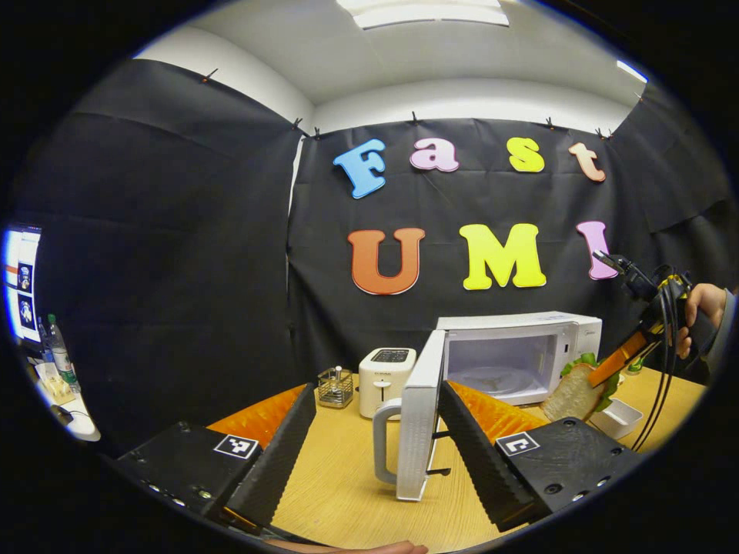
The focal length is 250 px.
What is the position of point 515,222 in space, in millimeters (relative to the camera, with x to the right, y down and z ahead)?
(578, -249, 836)

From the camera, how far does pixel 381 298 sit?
94.3cm

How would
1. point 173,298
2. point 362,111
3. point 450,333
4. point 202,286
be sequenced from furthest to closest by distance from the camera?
point 362,111 → point 202,286 → point 173,298 → point 450,333

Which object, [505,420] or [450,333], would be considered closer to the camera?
[505,420]

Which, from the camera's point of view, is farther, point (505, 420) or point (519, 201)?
point (519, 201)

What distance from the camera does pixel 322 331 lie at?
1.006 metres

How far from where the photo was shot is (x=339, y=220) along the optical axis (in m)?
1.036

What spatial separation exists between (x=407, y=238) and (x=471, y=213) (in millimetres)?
288

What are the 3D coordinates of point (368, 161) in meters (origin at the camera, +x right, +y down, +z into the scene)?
(-0.010, -0.613, 1.041)

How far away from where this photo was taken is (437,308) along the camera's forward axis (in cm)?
87.9

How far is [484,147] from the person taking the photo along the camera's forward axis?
2.986 feet

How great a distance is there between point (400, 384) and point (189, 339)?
0.693 metres

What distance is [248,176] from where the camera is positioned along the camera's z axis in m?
0.886

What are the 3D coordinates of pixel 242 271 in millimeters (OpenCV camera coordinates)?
(-491, -23, 864)

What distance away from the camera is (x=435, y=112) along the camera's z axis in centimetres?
105.8

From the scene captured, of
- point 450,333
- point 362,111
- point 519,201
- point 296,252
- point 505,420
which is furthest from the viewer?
point 362,111

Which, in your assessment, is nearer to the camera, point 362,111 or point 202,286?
point 202,286

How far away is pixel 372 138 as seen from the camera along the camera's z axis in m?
1.060

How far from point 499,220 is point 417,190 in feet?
1.215

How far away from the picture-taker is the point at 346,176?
1058 millimetres

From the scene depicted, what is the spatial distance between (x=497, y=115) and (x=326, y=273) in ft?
4.450

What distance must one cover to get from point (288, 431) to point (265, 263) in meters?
0.962

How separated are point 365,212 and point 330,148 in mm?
503
